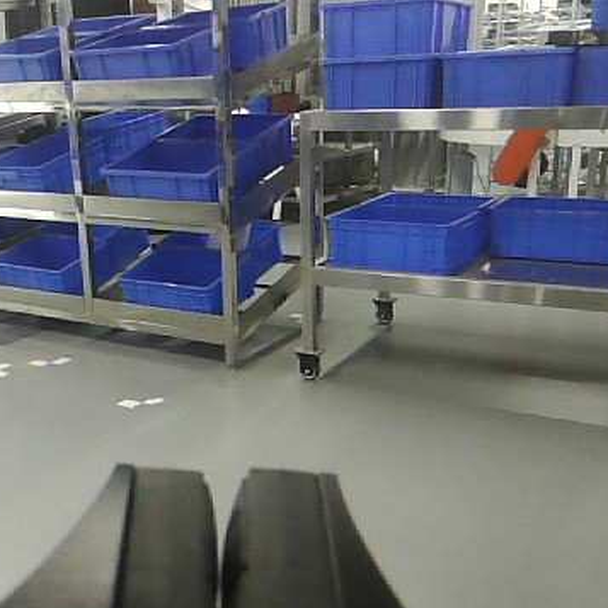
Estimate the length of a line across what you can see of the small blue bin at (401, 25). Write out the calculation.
Physical span: about 43.9 cm
Edge pixels: (324, 31), (468, 21)
Span in pixels = sqrt((468 - 324)^2 + (31 - 21)^2) = 144 px
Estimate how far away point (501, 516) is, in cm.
181.7
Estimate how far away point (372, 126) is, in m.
2.347
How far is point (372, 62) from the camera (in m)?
2.352
